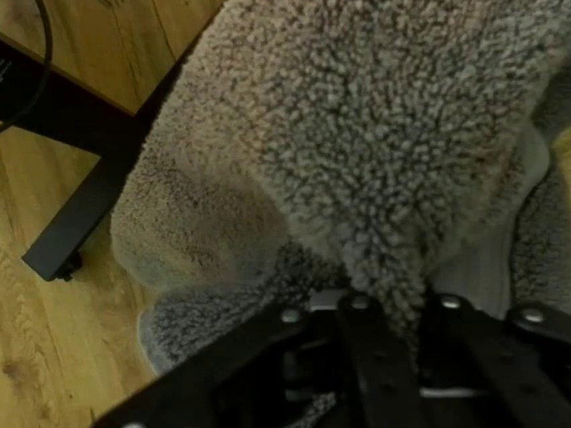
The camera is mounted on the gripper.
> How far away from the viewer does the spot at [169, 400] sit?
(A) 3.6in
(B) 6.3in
(A)
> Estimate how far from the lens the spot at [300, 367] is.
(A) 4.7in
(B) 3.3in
(A)
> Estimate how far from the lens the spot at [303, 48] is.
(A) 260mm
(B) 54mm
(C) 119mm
(C)
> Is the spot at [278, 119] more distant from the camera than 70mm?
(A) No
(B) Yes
(B)
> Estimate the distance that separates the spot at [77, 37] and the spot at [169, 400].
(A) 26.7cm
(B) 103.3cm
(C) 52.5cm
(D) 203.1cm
(B)
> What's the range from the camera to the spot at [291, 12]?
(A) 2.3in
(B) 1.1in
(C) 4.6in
(C)
